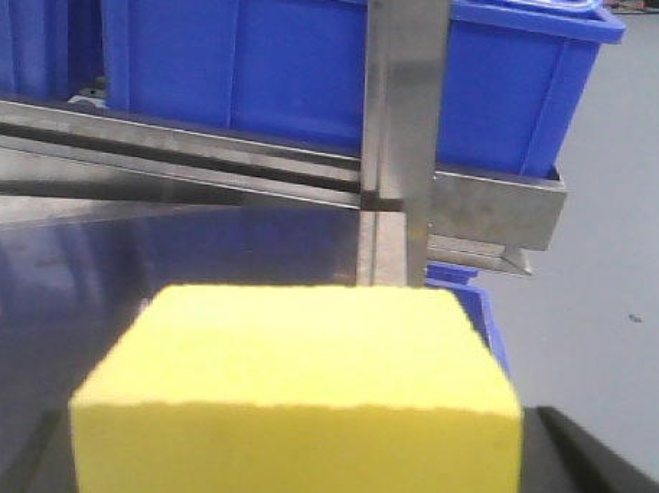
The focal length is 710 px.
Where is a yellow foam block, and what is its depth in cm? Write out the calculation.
Location: (296, 454)
Edge pixels: (77, 460), (518, 460)
Size in the image = 518 − 77 = 441 px
Actual size ≈ 5.1 cm
Distance = focal length × actual size ÷ size in the image = 710 × 5.1 ÷ 441 = 8.2 cm
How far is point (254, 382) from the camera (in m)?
0.08
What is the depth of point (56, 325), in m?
0.48
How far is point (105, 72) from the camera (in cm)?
67.8
